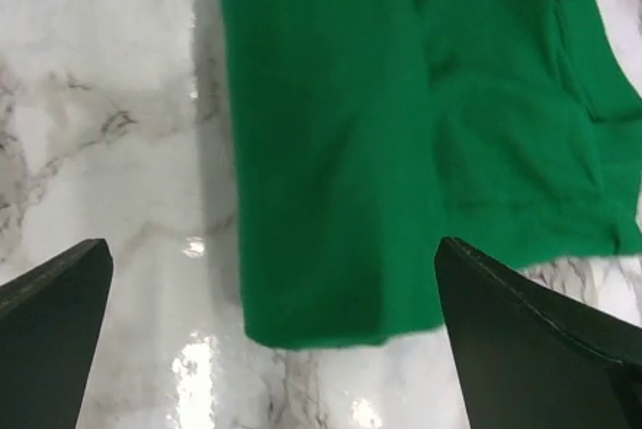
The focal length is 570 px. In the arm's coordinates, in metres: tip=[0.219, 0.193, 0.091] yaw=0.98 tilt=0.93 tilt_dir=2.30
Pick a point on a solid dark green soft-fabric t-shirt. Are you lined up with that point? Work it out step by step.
Solid dark green soft-fabric t-shirt: pixel (385, 58)
Spot straight below the gripper: (236, 239)
Error right in the picture ≈ 0.049 m
Error up in the picture ≈ 0.060 m
Picture right, in the arm's axes = (cos(yaw), sin(yaw)) = (cos(0.98), sin(0.98)) = (0.557, 0.830)
Picture up, in the arm's axes = (-sin(yaw), cos(yaw)) = (-0.830, 0.557)
Move = error right · picture right + error up · picture up = 0.049 · (0.557, 0.830) + 0.060 · (-0.830, 0.557) = (-0.023, 0.074) m
New position = tip + move = (0.219, 0.193) + (-0.023, 0.074) = (0.196, 0.267) m
Length of the move = √((-0.023)² + 0.074²) = 0.077 m
Lined up (within 0.02 m)? 0.077 ≥ 0.02, so no
